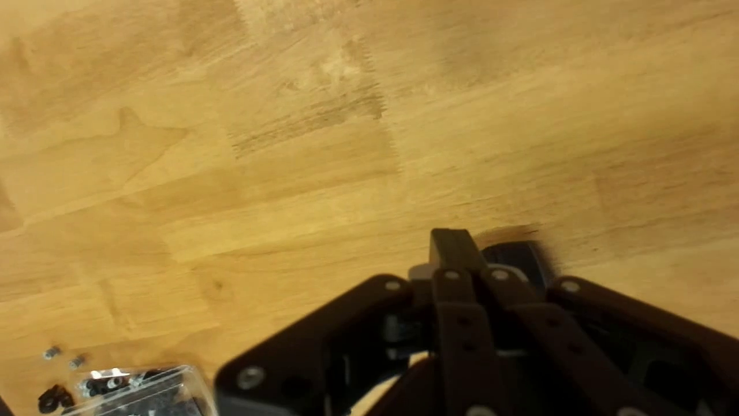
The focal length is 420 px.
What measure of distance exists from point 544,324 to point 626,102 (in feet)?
0.784

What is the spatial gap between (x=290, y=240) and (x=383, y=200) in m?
0.095

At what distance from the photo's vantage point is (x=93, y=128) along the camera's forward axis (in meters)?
0.379

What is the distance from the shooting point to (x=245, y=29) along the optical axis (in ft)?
1.033

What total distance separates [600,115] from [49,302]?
1.899 ft

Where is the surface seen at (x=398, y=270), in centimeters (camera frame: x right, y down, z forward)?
(2.3, 5.1, 36.1)

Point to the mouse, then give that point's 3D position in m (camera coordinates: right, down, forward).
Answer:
(516, 257), at (0.108, 0.035, 0.315)

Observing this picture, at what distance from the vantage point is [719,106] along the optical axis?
0.265m

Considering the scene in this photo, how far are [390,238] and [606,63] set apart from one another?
0.642ft

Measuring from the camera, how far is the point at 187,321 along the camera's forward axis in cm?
44.2

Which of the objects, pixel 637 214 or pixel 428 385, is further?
pixel 637 214

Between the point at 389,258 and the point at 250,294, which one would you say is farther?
the point at 250,294

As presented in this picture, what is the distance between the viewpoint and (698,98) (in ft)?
0.871

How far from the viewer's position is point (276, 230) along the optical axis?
1.228 feet

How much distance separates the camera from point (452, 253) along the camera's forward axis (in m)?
0.144

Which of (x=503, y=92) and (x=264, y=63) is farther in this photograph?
(x=264, y=63)

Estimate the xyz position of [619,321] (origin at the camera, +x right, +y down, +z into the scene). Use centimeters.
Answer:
(6.2, 2.8, 10.6)

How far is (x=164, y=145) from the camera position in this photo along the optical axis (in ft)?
1.208
